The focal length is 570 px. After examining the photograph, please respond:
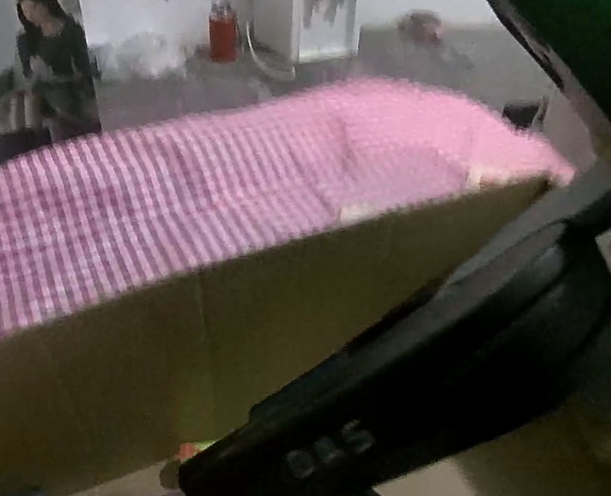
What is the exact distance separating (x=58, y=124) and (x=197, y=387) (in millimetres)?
980

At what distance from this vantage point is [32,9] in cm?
86.2

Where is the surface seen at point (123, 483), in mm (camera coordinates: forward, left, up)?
(233, 82, -106)

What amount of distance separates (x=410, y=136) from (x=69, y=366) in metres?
0.365

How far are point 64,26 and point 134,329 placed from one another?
3.058 ft

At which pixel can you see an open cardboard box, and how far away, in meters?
(116, 362), 0.194 meters

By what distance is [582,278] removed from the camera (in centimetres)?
9.5

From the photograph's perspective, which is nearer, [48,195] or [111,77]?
[48,195]

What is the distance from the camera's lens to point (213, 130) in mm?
434

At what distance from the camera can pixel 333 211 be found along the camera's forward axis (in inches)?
15.50

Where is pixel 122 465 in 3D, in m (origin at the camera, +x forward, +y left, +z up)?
(0.231, 0.081, -0.096)

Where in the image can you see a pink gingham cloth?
(116, 203)

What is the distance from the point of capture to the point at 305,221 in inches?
15.11

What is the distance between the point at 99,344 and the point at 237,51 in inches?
63.26

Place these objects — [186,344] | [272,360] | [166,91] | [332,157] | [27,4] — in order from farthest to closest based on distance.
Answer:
[166,91] → [27,4] → [332,157] → [272,360] → [186,344]

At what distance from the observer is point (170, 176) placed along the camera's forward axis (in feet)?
1.280

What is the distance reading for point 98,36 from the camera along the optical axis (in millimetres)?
1499

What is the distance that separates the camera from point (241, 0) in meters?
1.655

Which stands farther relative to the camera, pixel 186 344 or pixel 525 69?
pixel 525 69
